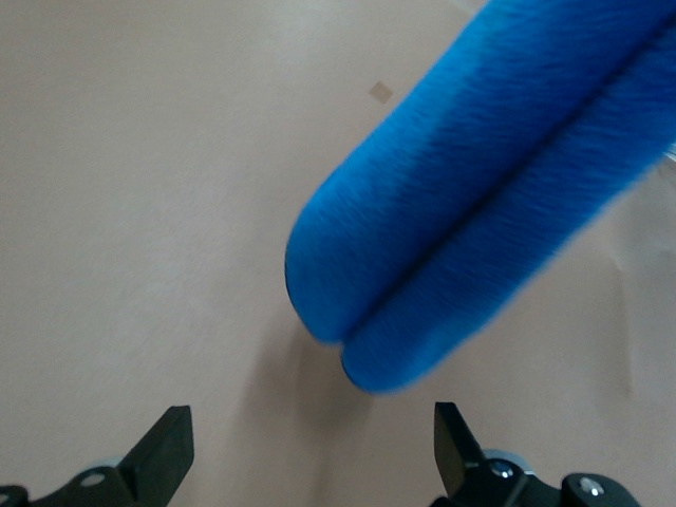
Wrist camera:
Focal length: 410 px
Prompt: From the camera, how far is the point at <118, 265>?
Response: Depth: 12in.

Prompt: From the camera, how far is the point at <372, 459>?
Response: Depth: 13in.

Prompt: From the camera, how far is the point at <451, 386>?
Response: Depth: 15in.

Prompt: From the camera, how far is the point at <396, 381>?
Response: Depth: 8in.

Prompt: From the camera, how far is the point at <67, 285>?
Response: Depth: 11in.

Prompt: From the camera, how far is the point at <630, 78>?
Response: Depth: 5in.

